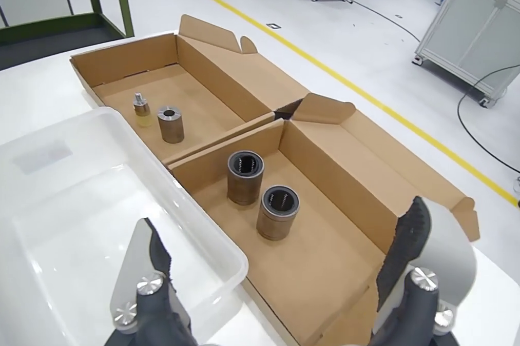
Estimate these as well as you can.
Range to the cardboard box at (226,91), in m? About 0.493 metres.
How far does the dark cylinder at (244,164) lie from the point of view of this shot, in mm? Roughly 370 millimetres.
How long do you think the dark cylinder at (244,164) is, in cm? around 8.2 centimetres
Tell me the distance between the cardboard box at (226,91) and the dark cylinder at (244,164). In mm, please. About 219 millimetres.
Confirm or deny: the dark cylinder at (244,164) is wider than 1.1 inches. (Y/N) Y
